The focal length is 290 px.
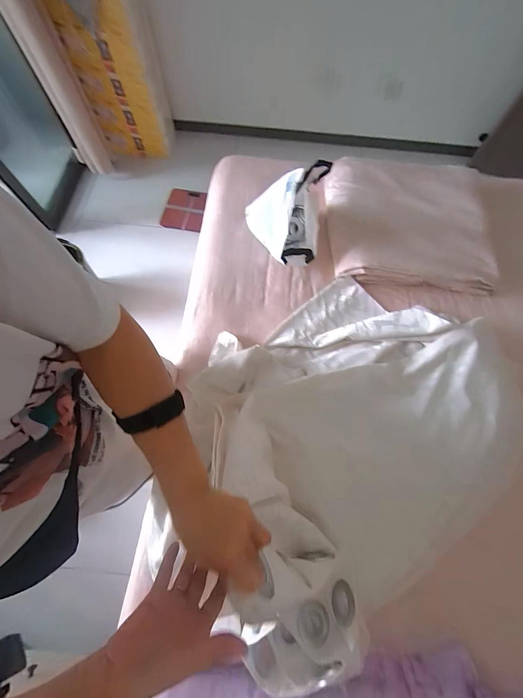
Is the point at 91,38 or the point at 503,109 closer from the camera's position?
the point at 91,38

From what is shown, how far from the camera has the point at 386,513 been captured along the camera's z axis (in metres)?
0.721

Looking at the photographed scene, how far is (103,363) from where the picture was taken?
11.14 inches

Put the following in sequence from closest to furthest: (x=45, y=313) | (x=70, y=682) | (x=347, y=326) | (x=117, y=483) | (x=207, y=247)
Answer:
(x=45, y=313)
(x=70, y=682)
(x=117, y=483)
(x=347, y=326)
(x=207, y=247)

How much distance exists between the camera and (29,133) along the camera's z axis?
4.664 feet

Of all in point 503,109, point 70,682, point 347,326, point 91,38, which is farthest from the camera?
point 503,109

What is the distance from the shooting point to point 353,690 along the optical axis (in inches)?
23.50

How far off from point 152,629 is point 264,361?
581 millimetres

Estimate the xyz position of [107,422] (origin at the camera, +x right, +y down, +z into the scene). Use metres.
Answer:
(-0.211, 0.101, 0.396)

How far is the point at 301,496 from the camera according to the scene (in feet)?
2.427

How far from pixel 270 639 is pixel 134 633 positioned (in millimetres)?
514

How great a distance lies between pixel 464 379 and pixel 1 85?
2.138 meters

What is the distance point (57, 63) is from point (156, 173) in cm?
52.3

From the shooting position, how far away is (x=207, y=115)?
58.67 inches

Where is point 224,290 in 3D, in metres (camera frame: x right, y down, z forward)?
(-0.122, -0.193, 0.948)

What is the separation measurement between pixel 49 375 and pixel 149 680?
267 mm

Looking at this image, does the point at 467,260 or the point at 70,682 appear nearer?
the point at 70,682

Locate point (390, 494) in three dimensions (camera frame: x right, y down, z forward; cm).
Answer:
(32.5, 36.7, 72.5)

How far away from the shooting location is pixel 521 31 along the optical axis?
1.001m

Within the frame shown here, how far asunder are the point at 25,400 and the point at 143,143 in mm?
1763

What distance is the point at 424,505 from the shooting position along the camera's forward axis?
2.302 feet

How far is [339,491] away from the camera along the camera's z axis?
2.425 feet
